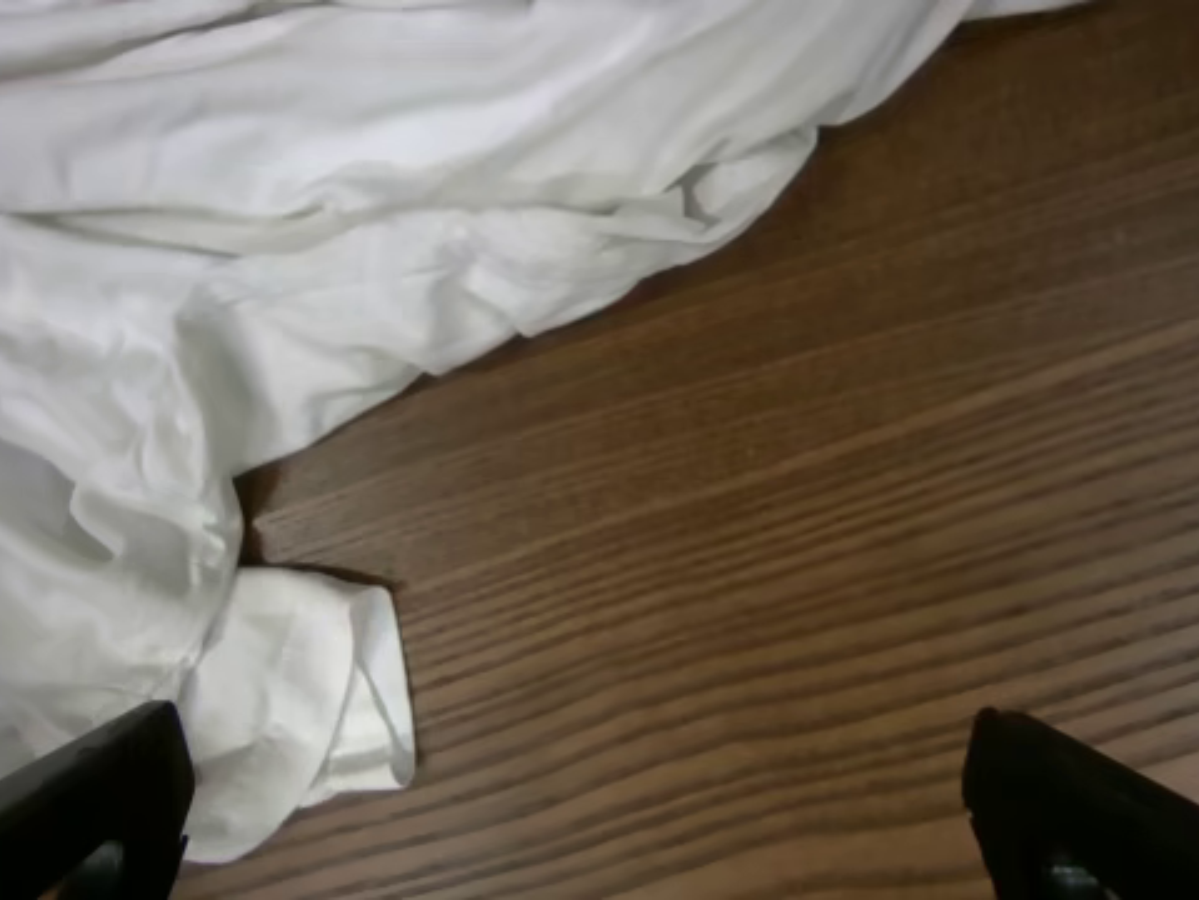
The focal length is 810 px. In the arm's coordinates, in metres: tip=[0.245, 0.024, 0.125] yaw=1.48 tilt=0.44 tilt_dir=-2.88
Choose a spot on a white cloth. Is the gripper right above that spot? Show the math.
White cloth: pixel (188, 213)
Spot straight below the gripper: (674, 564)
Error right in the image ≈ -0.153 m
Error up in the image ≈ 0.106 m
Image right, in the arm's axes = (cos(yaw), sin(yaw)) = (cos(1.48), sin(1.48)) = (0.091, 0.996)
Image up, in the arm's axes = (-sin(yaw), cos(yaw)) = (-0.996, 0.091)
Move = error right × image right + error up × image up = -0.153 × (0.091, 0.996) + 0.106 × (-0.996, 0.091) = (-0.119, -0.143) m
New position = tip + move = (0.245, 0.024) + (-0.119, -0.143) = (0.126, -0.119) m
Length of the move = √((-0.119)² + (-0.143)²) = 0.186 m
Lined up (within 0.02 m)? 0.186 ≥ 0.02, so no
